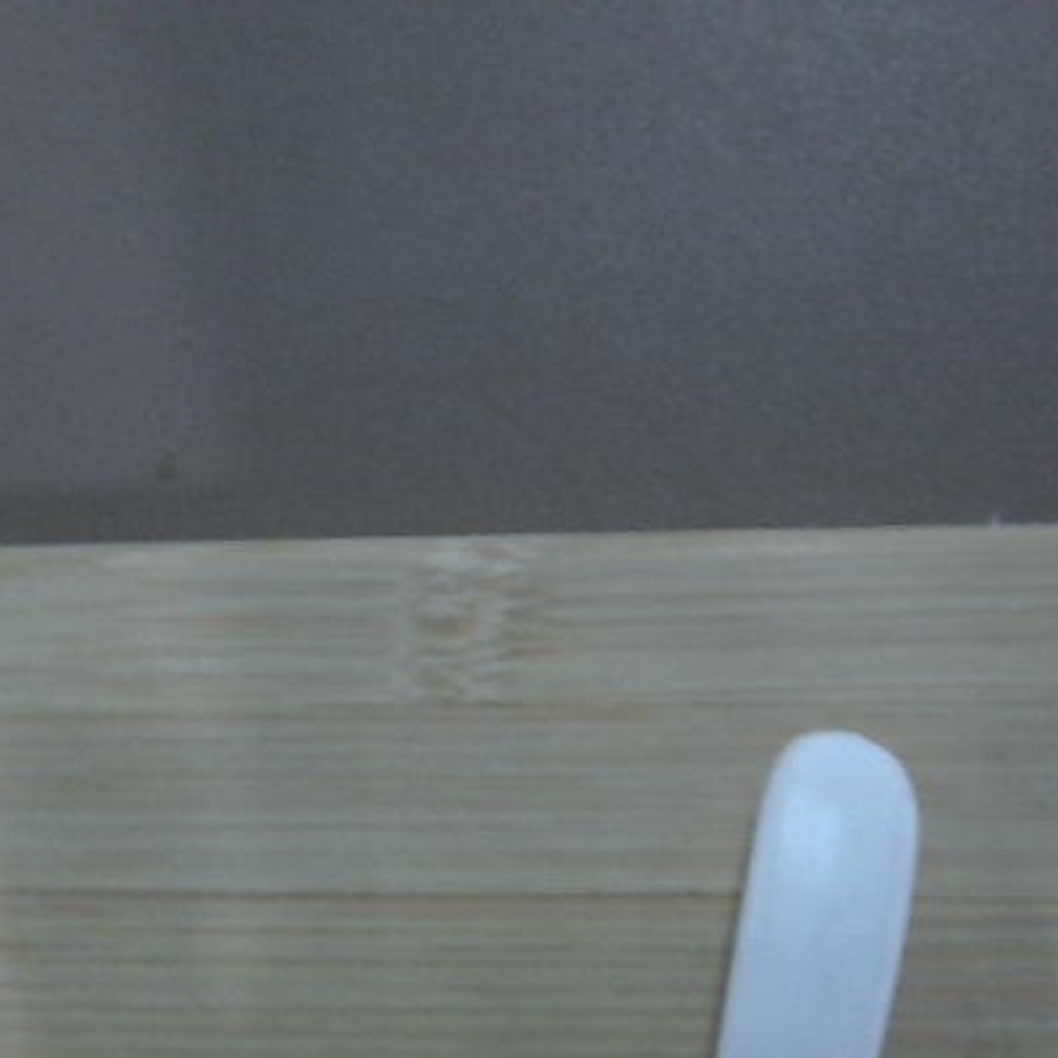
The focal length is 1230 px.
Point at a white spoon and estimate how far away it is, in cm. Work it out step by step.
Position in the image: (824, 912)
Edges: (728, 999), (885, 1026)
Apparent size = sqrt((885 - 728)^2 + (1026 - 999)^2) = 159 px
Physical size ≈ 1.8 cm
Distance = focal length * physical size / apparent size = 1230 * 1.8 / 159 = 13.9 cm
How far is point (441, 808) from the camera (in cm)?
14.0
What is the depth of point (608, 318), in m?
0.151
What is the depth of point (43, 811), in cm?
14.4
